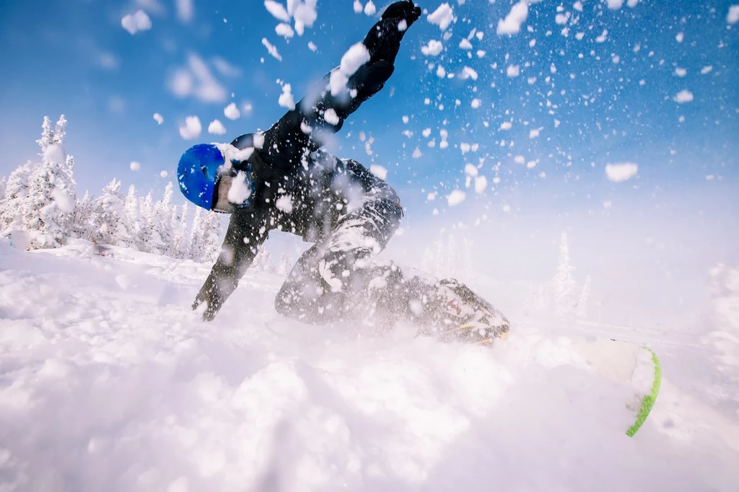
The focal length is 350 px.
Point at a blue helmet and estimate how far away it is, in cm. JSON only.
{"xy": [199, 174], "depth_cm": 128.1}
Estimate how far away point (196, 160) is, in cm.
128.4
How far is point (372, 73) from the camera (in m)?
1.184
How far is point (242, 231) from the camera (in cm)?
139.5
